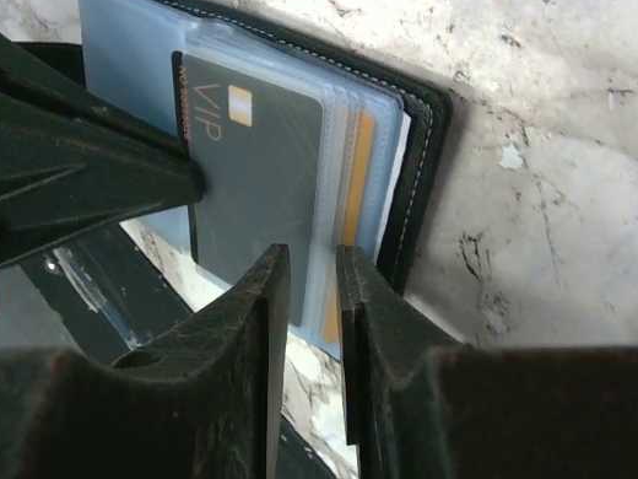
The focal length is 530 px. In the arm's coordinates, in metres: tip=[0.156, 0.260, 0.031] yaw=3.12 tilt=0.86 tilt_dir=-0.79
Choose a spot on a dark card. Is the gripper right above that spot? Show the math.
Dark card: at (249, 123)
Going straight down, the gripper lands at: (334, 244)
Offset right in the image ≈ -0.028 m
Offset up in the image ≈ 0.033 m
Image right, in the arm's axes = (cos(yaw), sin(yaw)) = (cos(3.12), sin(3.12)) = (-1.000, 0.022)
Image up, in the arm's axes = (-sin(yaw), cos(yaw)) = (-0.022, -1.000)
Move = offset right · image right + offset up · image up = -0.028 · (-1.000, 0.022) + 0.033 · (-0.022, -1.000) = (0.027, -0.034) m
New position = tip + move = (0.156, 0.260) + (0.027, -0.034) = (0.183, 0.226) m
Distance to move = √(0.027² + (-0.034)²) = 0.043 m
Lined up (within 0.02 m)? 0.043 ≥ 0.02, so no
